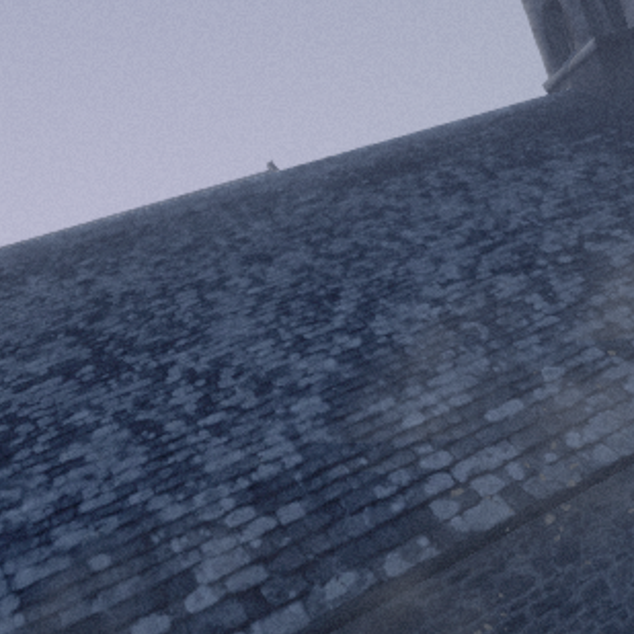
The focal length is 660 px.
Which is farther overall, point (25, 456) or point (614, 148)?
point (614, 148)

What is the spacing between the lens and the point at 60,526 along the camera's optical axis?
23.4 feet

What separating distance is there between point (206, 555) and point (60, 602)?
1.45 m

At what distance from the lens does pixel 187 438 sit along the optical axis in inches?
317

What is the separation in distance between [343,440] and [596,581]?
11.1 ft

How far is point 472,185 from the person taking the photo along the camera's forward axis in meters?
12.8

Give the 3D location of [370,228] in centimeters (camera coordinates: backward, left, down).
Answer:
(-1185, -99, -144)

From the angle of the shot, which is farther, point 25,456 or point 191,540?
point 25,456

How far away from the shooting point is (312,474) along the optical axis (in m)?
7.37

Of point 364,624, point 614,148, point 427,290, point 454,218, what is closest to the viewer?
point 364,624

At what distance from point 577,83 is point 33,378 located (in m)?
13.7

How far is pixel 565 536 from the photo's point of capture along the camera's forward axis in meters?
6.90

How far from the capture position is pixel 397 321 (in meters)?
9.57

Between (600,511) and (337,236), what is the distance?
6525 mm

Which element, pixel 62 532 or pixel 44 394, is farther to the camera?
pixel 44 394

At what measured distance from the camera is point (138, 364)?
30.8ft

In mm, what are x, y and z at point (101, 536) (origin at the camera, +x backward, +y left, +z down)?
(-6969, 2283, 2378)

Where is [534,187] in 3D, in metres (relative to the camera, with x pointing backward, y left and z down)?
(-12.49, -4.10, -2.31)

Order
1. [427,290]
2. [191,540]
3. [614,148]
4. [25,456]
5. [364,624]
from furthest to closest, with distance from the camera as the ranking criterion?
[614,148] → [427,290] → [25,456] → [191,540] → [364,624]

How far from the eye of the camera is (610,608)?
270 inches

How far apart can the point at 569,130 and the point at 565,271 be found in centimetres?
550

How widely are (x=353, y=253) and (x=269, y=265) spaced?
4.58 feet

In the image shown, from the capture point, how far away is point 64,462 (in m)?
7.94
